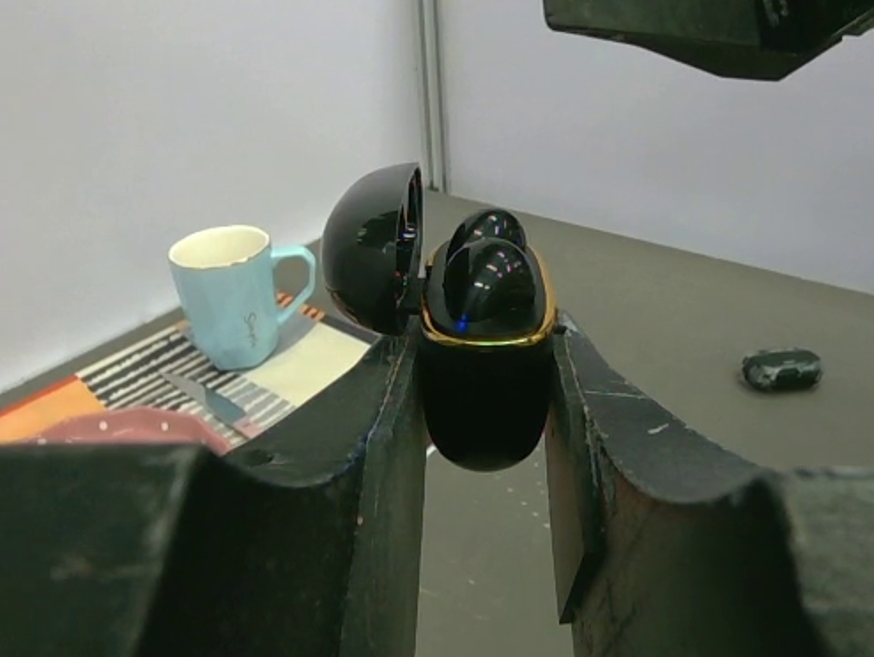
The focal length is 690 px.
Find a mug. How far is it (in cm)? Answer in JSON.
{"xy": [220, 264], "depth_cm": 60.7}
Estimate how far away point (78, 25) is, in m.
0.616
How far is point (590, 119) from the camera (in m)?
0.895
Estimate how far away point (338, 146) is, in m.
0.910
